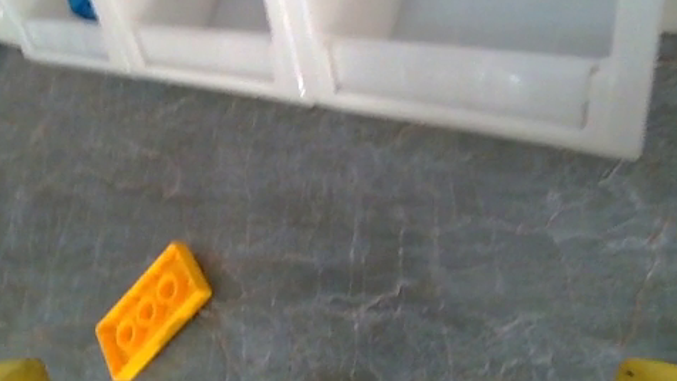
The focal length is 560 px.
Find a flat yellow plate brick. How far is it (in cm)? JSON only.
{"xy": [152, 310], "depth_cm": 27.0}
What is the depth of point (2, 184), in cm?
39.3
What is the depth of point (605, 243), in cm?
18.0
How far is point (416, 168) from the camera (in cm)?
22.5
